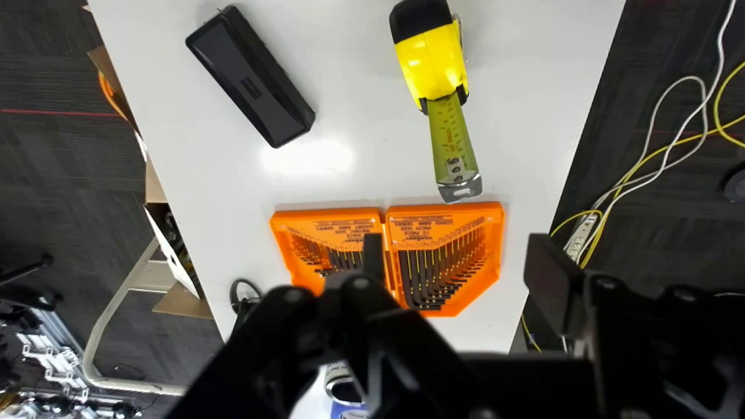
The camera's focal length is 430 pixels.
Q1. How far is the black box from where the picture was taken? In cm, please.
A1. Its depth is about 37.1 cm.

Q2. What's the depth of the white table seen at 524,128 in this frame? In cm, please.
A2. Around 41.5 cm.

Q3. Tell me the width of the black box in the real world. In cm, please.
A3. 5.2 cm

Q4. closest to cam between the open orange hex key case seen at 474,288 and the yellow-and-black measuring tape case seen at 430,58?
A4. It's the yellow-and-black measuring tape case.

Q5. Determine the distance from the yellow-and-black measuring tape case seen at 430,58 to the white table. In cm, please.
A5. roughly 15.6 cm

